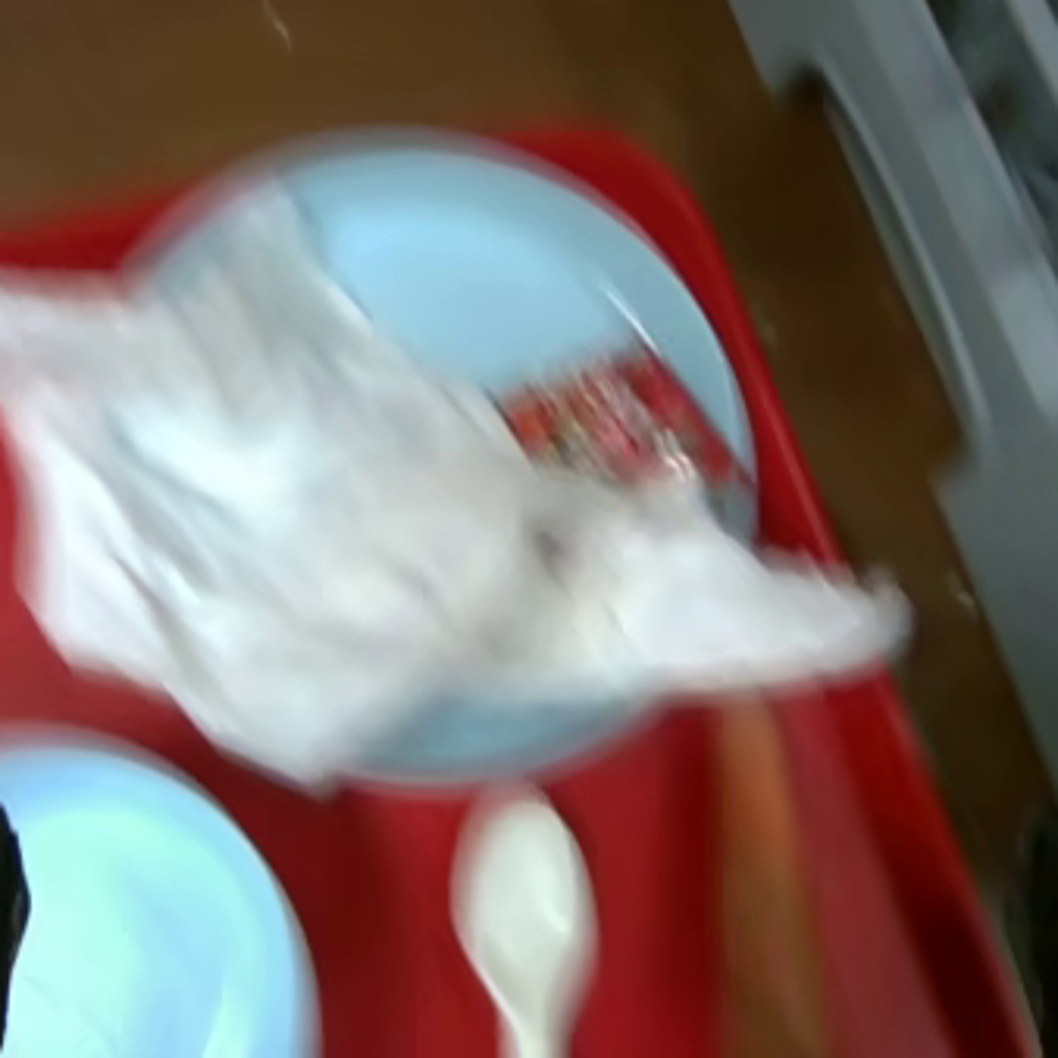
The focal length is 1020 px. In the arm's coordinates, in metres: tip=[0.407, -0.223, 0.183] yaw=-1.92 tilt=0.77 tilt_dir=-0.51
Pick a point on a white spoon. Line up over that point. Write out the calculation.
White spoon: pixel (518, 868)
Going straight down, the gripper lands at: (409, 825)
Error right in the picture ≈ 0.028 m
Error up in the picture ≈ -0.011 m
Picture right, in the arm's axes = (cos(yaw), sin(yaw)) = (cos(-1.92), sin(-1.92)) = (-0.342, -0.940)
Picture up, in the arm's axes = (-sin(yaw), cos(yaw)) = (0.940, -0.342)
Move = error right × picture right + error up × picture up = 0.028 × (-0.342, -0.940) + (-0.011) × (0.940, -0.342) = (-0.020, -0.023) m
Target = tip + move = (0.407, -0.223) + (-0.020, -0.023) = (0.387, -0.246) m
Distance to move = √((-0.020)² + (-0.023)²) = 0.030 m
Lined up before the move (within 0.02 m)? 0.030 ≥ 0.02, so no
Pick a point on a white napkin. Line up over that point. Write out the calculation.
White napkin: pixel (311, 555)
Going straight down, the gripper lands at: (409, 825)
Error right in the picture ≈ -0.029 m
Error up in the picture ≈ 0.064 m
Picture right, in the arm's axes = (cos(yaw), sin(yaw)) = (cos(-1.92), sin(-1.92)) = (-0.342, -0.940)
Picture up, in the arm's axes = (-sin(yaw), cos(yaw)) = (0.940, -0.342)
Move = error right × picture right + error up × picture up = -0.029 × (-0.342, -0.940) + 0.064 × (0.940, -0.342) = (0.070, 0.005) m
Target = tip + move = (0.407, -0.223) + (0.070, 0.005) = (0.477, -0.218) m
Distance to move = √(0.070² + 0.005²) = 0.070 m
Lined up before the move (within 0.02 m)? 0.070 ≥ 0.02, so no
